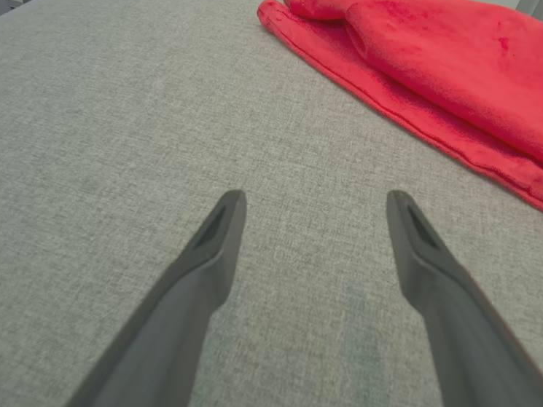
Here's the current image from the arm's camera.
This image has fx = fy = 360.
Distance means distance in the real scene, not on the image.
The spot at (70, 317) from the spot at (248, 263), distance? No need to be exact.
6 centimeters
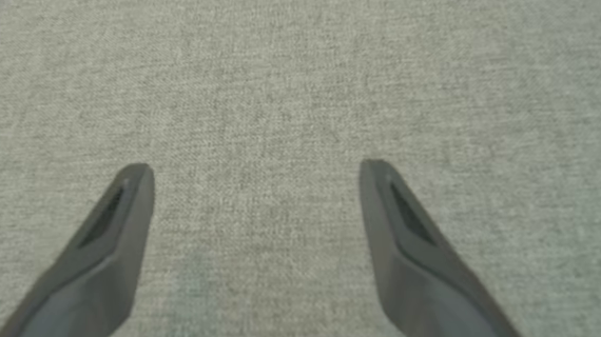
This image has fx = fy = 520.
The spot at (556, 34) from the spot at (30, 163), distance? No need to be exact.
16 centimeters
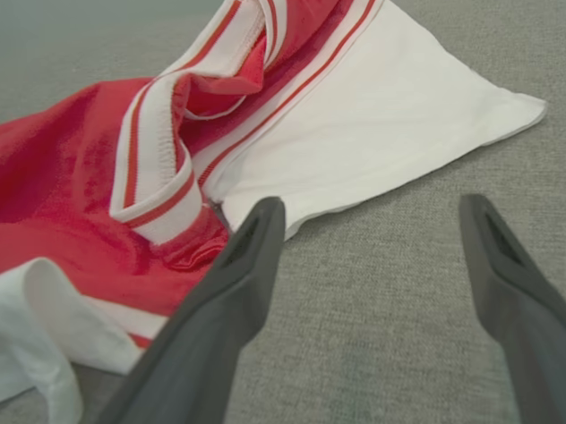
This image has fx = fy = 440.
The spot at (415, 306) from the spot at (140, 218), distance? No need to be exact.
10 centimeters
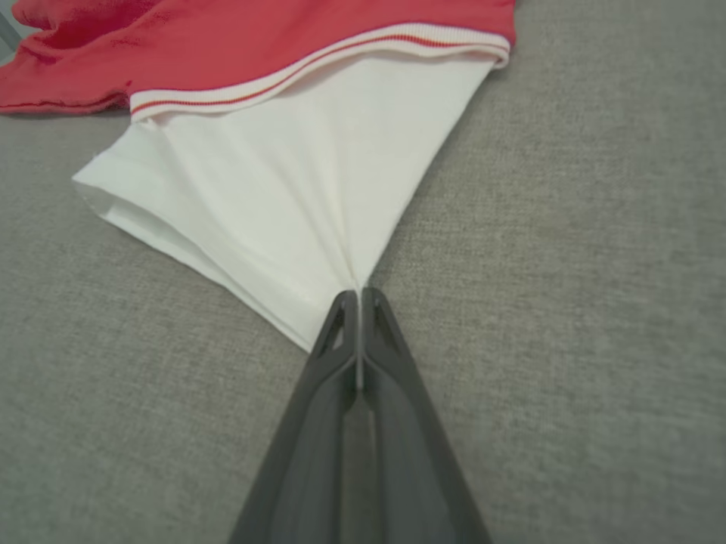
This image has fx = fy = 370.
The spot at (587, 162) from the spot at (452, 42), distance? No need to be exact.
7 centimeters
